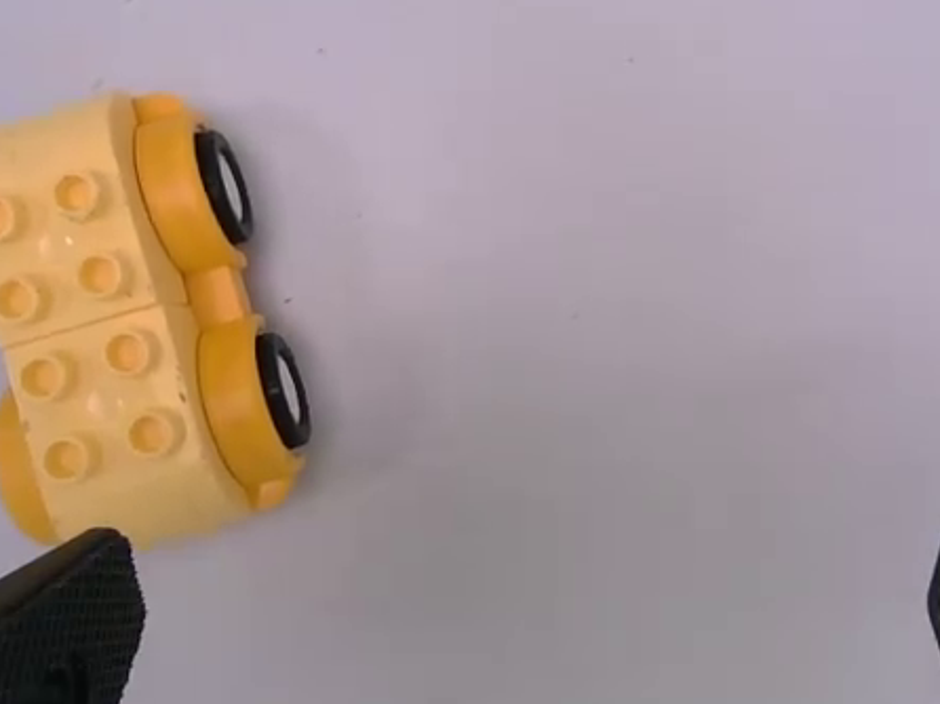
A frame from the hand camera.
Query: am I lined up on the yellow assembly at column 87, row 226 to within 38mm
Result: no
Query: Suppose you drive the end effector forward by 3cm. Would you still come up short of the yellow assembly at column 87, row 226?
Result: yes
